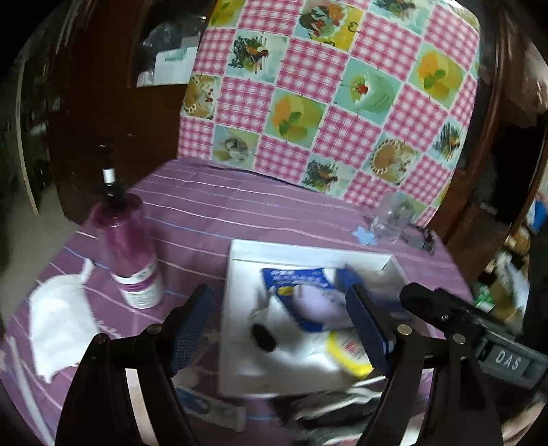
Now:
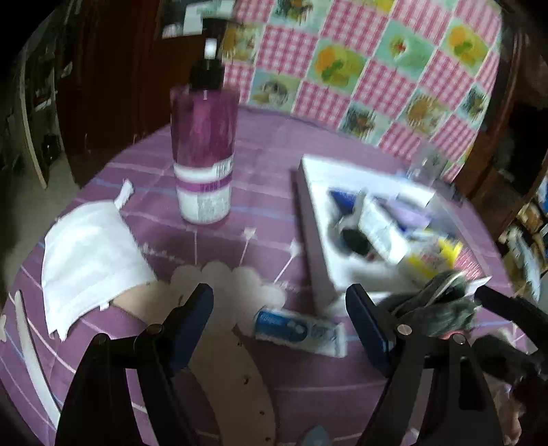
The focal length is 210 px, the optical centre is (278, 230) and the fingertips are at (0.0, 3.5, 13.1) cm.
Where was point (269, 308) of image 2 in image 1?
[184, 385]
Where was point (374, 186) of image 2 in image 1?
[316, 260]
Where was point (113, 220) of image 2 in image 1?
[78, 296]
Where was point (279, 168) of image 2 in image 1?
[221, 244]
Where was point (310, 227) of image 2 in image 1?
[222, 321]
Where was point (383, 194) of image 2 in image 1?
[328, 265]
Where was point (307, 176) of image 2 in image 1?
[231, 264]
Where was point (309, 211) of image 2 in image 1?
[223, 305]
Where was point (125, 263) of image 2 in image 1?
[85, 337]
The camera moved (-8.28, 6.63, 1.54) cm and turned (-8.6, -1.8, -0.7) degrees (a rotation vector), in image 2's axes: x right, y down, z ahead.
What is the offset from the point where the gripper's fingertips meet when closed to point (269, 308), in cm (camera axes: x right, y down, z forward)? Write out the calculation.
Match in image 1: (184, 385)
Lens distortion: too large to triangulate
Depth by eye ≈ 15.7 cm
Right of the camera ≈ -0.7 cm
Down from the camera ≈ 6.1 cm
Offset = (right, down, depth) - fingertips = (-0.7, 6.1, 15.7) - (0.0, 3.5, 13.1) = (-0.7, 2.6, 2.6) cm
Between the fingers? no
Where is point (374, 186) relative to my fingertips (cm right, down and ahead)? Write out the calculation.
Match in image 1: (316, 260)
Lens distortion: too large to triangulate
Depth by eye ≈ 29.8 cm
Right of the camera ≈ 14.9 cm
Down from the camera ≈ -6.8 cm
Offset = (right, down, depth) - fingertips = (14.9, -6.8, 29.8) - (0.0, 3.5, 13.1) = (14.9, -10.3, 16.7) cm
Between the fingers? no
